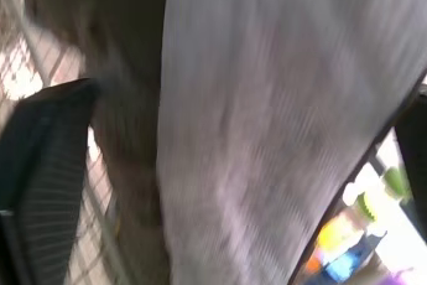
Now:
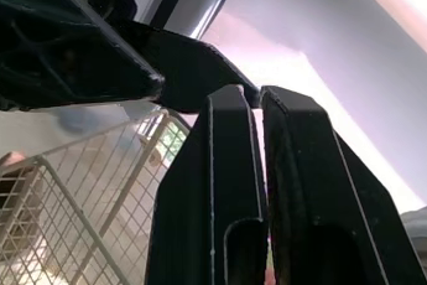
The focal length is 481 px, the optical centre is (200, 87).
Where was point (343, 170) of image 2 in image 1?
on the gripper
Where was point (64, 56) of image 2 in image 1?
moved
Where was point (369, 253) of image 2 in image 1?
on the gripper
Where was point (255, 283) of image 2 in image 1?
on the gripper
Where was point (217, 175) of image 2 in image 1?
on the gripper
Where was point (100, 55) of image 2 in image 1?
moved
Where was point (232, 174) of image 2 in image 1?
on the gripper
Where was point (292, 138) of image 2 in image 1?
on the gripper
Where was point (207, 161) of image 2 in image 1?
on the gripper
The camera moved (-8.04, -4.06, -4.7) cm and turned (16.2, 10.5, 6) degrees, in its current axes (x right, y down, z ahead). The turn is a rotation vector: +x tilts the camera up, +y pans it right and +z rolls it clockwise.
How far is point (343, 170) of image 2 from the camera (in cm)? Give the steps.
In image 1: it moves with the camera, so can't triangulate
Depth by eye ≈ 6.9 cm
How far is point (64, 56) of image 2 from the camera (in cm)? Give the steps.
In image 1: it moved, so can't triangulate
Depth by eye ≈ 11.4 cm
